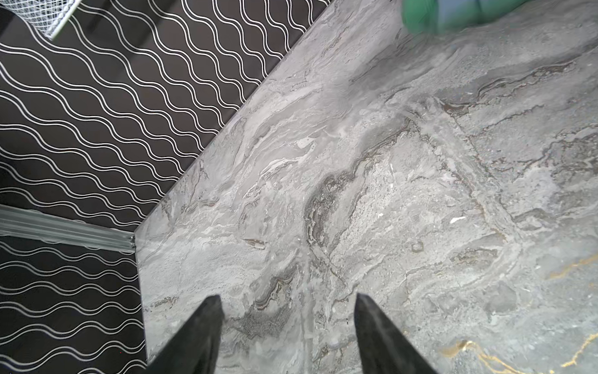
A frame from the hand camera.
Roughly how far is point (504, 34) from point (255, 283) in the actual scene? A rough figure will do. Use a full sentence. The straight-line distance between point (504, 34) and point (255, 283) is 0.48 meters.
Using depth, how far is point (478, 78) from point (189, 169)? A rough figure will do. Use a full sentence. The estimated distance from point (189, 169) to point (478, 78) is 0.58 meters.
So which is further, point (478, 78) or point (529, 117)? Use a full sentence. Between point (478, 78) and point (529, 117), the more distant from the lens is point (478, 78).
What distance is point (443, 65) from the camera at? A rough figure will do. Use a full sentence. From the viewpoint of this photo, point (443, 65) is 0.33 meters away.
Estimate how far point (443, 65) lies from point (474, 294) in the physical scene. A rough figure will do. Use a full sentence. The straight-line distance between point (474, 294) and point (443, 65) is 0.28 meters.
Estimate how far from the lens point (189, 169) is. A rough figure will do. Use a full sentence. From the lens, point (189, 169) is about 0.56 meters away.
